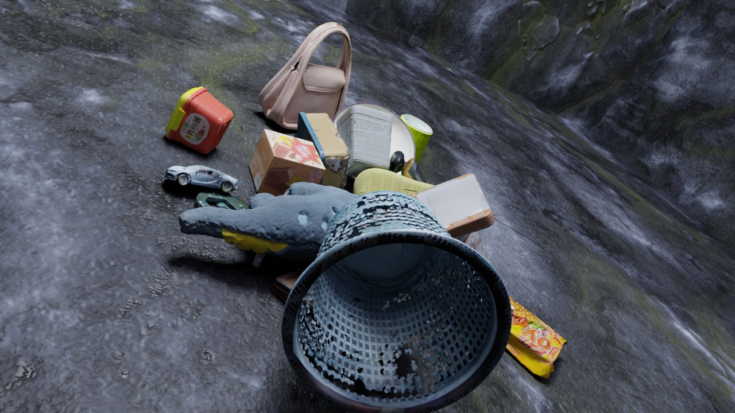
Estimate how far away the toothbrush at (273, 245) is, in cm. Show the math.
Edges: (257, 194), (258, 267)
True size parallel to the image plane ≈ 10.7 cm
Size in the image = √((258 − 257)² + (267 − 194)²) = 73 px
Focal length ≈ 530 px
Distance = focal length × true size ÷ size in the image = 530 × 10.7 ÷ 73 = 77.7 cm
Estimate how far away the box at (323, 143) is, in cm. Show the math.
Edges: (303, 112), (342, 188)
True size parallel to the image plane ≈ 16.2 cm
Size in the image = √((342 − 303)² + (188 − 112)²) = 85 px
Distance = focal length × true size ÷ size in the image = 530 × 16.2 ÷ 85 = 101.0 cm
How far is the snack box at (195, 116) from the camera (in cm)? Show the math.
Edges: (204, 87), (177, 142)
True size parallel to the image plane ≈ 10.3 cm
Size in the image = √((204 − 177)² + (142 − 87)²) = 61 px
Distance = focal length × true size ÷ size in the image = 530 × 10.3 ÷ 61 = 89.5 cm
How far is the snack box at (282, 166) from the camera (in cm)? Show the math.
Edges: (249, 168), (325, 168)
True size parallel to the image plane ≈ 13.0 cm
Size in the image = 325 − 249 = 76 px
Distance = focal length × true size ÷ size in the image = 530 × 13.0 ÷ 76 = 90.7 cm
